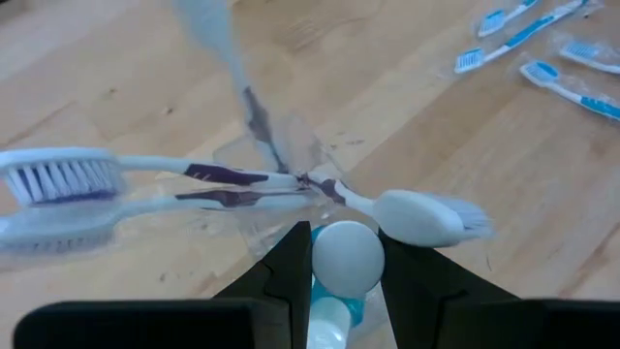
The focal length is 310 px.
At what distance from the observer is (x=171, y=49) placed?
27.3 centimetres

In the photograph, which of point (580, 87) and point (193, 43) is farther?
point (580, 87)

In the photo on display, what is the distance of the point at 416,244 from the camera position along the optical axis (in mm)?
83

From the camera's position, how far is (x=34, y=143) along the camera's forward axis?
0.245 metres

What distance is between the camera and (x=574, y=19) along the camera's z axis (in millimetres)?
319

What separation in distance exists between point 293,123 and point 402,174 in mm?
102

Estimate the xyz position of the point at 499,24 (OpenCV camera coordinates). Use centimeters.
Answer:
(18.6, -15.2, 30.9)

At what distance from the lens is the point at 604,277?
0.854 feet

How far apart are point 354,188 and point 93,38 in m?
0.259

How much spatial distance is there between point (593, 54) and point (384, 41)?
21.3cm

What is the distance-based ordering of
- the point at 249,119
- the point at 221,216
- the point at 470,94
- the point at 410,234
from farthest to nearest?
the point at 470,94 → the point at 249,119 → the point at 221,216 → the point at 410,234

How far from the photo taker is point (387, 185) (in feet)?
0.860

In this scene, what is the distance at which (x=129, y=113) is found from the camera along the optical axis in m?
0.257

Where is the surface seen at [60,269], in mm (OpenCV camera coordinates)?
(-183, 67, 225)

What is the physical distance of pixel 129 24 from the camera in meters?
0.275

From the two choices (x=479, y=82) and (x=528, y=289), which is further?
(x=479, y=82)

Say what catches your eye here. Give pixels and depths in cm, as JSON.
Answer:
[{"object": "round-capped teal tube", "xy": [346, 261], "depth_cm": 8.9}]

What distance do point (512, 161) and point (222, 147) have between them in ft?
0.831
